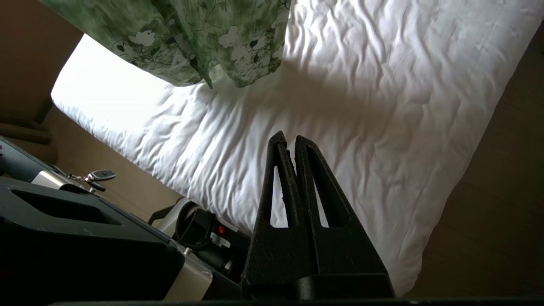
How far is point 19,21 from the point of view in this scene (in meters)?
1.414

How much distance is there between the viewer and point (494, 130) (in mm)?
1167

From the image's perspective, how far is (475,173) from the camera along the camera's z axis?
1149mm

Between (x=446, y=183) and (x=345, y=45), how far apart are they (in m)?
0.421

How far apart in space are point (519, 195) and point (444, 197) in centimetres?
79.2

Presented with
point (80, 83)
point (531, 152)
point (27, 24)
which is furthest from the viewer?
point (27, 24)

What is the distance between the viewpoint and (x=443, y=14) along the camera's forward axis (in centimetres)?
68.6

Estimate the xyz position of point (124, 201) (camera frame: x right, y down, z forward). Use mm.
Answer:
(-744, 238, 1378)

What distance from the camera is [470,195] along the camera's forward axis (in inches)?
44.80

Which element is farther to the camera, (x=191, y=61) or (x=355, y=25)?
(x=355, y=25)

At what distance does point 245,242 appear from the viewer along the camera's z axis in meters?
1.029

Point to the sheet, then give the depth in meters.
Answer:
(361, 106), 0.678 meters

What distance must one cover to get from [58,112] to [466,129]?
1931mm

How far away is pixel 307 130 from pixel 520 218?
3.487ft

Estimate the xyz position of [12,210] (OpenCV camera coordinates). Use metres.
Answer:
(-0.226, 0.049, 0.237)

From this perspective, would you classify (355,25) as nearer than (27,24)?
Yes

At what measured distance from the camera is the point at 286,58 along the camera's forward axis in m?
0.740

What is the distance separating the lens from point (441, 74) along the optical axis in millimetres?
658
